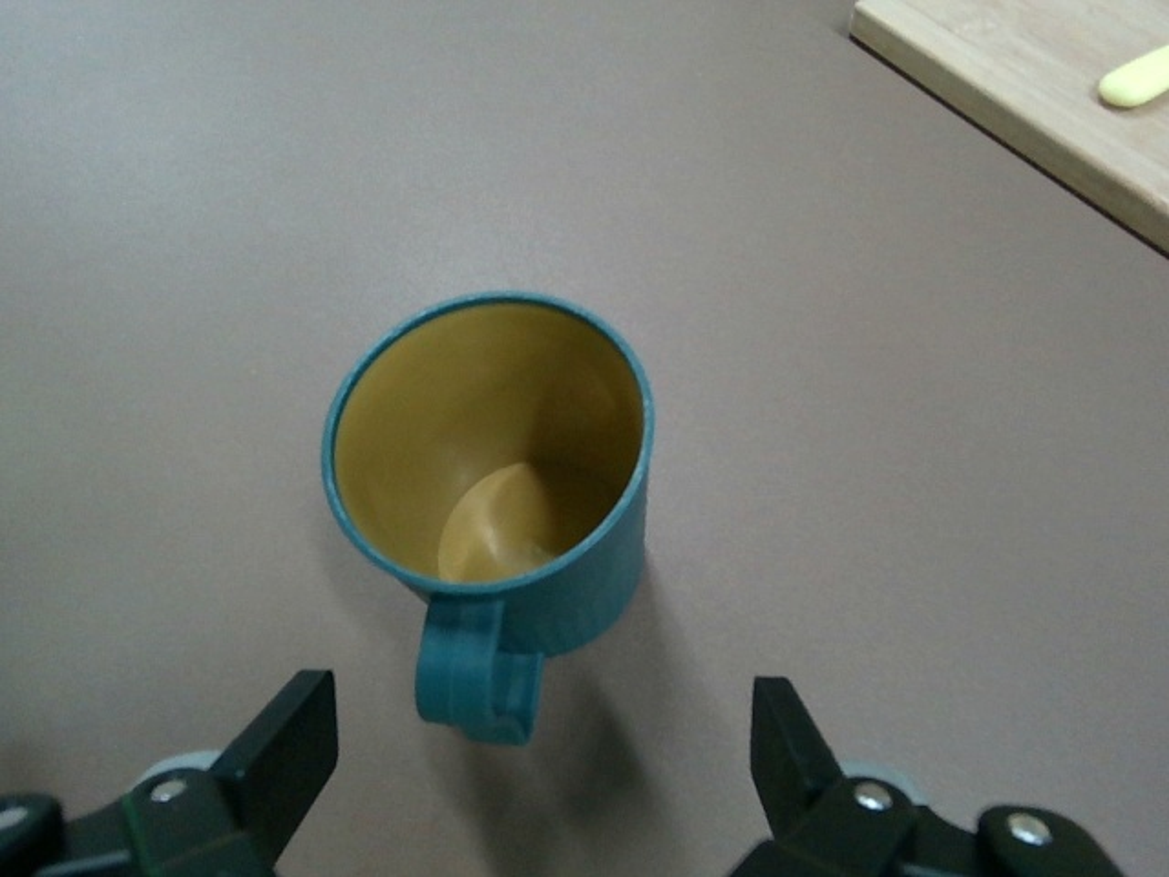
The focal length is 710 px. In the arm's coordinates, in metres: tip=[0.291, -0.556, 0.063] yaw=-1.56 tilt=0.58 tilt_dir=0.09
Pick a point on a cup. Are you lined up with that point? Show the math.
Cup: pixel (484, 455)
Where the gripper would land: (572, 743)
Gap right in the picture ≈ -0.029 m
Gap up in the picture ≈ 0.096 m
Picture right, in the arm's axes = (cos(yaw), sin(yaw)) = (cos(-1.56), sin(-1.56)) = (0.011, -1.000)
Picture up, in the arm's axes = (-sin(yaw), cos(yaw)) = (1.000, 0.011)
Move = gap right · picture right + gap up · picture up = -0.029 · (0.011, -1.000) + 0.096 · (1.000, 0.011) = (0.096, 0.030) m
New position = tip + move = (0.291, -0.556) + (0.096, 0.030) = (0.387, -0.526) m
Length of the move = √(0.096² + 0.030²) = 0.101 m
Lined up (within 0.02 m)? 0.101 ≥ 0.02, so no
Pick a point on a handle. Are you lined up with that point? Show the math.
Handle: pixel (472, 686)
Where the gripper would land: (572, 743)
Gap right in the picture ≈ -0.015 m
Gap up in the picture ≈ 0.004 m
Picture right, in the arm's axes = (cos(yaw), sin(yaw)) = (cos(-1.56), sin(-1.56)) = (0.011, -1.000)
Picture up, in the arm's axes = (-sin(yaw), cos(yaw)) = (1.000, 0.011)
Move = gap right · picture right + gap up · picture up = -0.015 · (0.011, -1.000) + 0.004 · (1.000, 0.011) = (0.004, 0.015) m
New position = tip + move = (0.291, -0.556) + (0.004, 0.015) = (0.295, -0.541) m
Length of the move = √(0.004² + 0.015²) = 0.016 m
Lined up (within 0.02 m)? 0.016 < 0.02, so yes
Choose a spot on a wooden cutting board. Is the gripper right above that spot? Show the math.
Wooden cutting board: pixel (1020, 64)
Where the gripper would land: (572, 743)
Gap right in the picture ≈ 0.222 m
Gap up in the picture ≈ 0.299 m
Picture right, in the arm's axes = (cos(yaw), sin(yaw)) = (cos(-1.56), sin(-1.56)) = (0.011, -1.000)
Picture up, in the arm's axes = (-sin(yaw), cos(yaw)) = (1.000, 0.011)
Move = gap right · picture right + gap up · picture up = 0.222 · (0.011, -1.000) + 0.299 · (1.000, 0.011) = (0.301, -0.219) m
New position = tip + move = (0.291, -0.556) + (0.301, -0.219) = (0.592, -0.775) m
Length of the move = √(0.301² + (-0.219)²) = 0.372 m
Lined up (within 0.02 m)? 0.372 ≥ 0.02, so no
